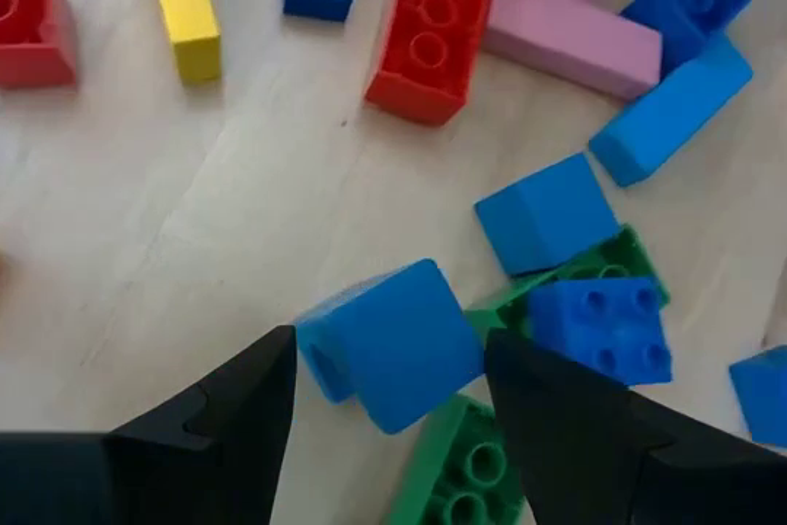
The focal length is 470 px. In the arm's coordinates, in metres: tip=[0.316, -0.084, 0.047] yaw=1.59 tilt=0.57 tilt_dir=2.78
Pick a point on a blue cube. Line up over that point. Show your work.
Blue cube: pixel (596, 323)
Spot straight below the gripper: (380, 349)
Gap right in the picture ≈ 0.068 m
Gap up in the picture ≈ 0.007 m
Picture right, in the arm's axes = (cos(yaw), sin(yaw)) = (cos(1.59), sin(1.59)) = (-0.019, 1.000)
Picture up, in the arm's axes = (-sin(yaw), cos(yaw)) = (-1.000, -0.019)
Move = gap right × picture right + gap up × picture up = 0.068 × (-0.019, 1.000) + 0.007 × (-1.000, -0.019) = (-0.008, 0.068) m
Goal = tip + move = (0.316, -0.084) + (-0.008, 0.068) = (0.308, -0.016) m
Length of the move = √((-0.008)² + 0.068²) = 0.068 m
Lined up to begin with (within 0.02 m)? 0.068 ≥ 0.02, so no
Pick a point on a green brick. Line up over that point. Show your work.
Green brick: pixel (459, 489)
Spot straight below the gripper: (380, 349)
Gap right in the picture ≈ 0.037 m
Gap up in the picture ≈ -0.044 m
Picture right, in the arm's axes = (cos(yaw), sin(yaw)) = (cos(1.59), sin(1.59)) = (-0.019, 1.000)
Picture up, in the arm's axes = (-sin(yaw), cos(yaw)) = (-1.000, -0.019)
Move = gap right × picture right + gap up × picture up = 0.037 × (-0.019, 1.000) + (-0.044) × (-1.000, -0.019) = (0.043, 0.038) m
Goal = tip + move = (0.316, -0.084) + (0.043, 0.038) = (0.359, -0.046) m
Length of the move = √(0.043² + 0.038²) = 0.057 m
Lined up to begin with (within 0.02 m)? 0.057 ≥ 0.02, so no
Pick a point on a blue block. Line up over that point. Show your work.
Blue block: pixel (547, 219)
Spot straight below the gripper: (380, 349)
Gap right in the picture ≈ 0.064 m
Gap up in the picture ≈ 0.041 m
Picture right, in the arm's axes = (cos(yaw), sin(yaw)) = (cos(1.59), sin(1.59)) = (-0.019, 1.000)
Picture up, in the arm's axes = (-sin(yaw), cos(yaw)) = (-1.000, -0.019)
Move = gap right × picture right + gap up × picture up = 0.064 × (-0.019, 1.000) + 0.041 × (-1.000, -0.019) = (-0.042, 0.063) m
Goal = tip + move = (0.316, -0.084) + (-0.042, 0.063) = (0.274, -0.021) m
Length of the move = √((-0.042)² + 0.063²) = 0.076 m
Lined up to begin with (within 0.02 m)? 0.076 ≥ 0.02, so no
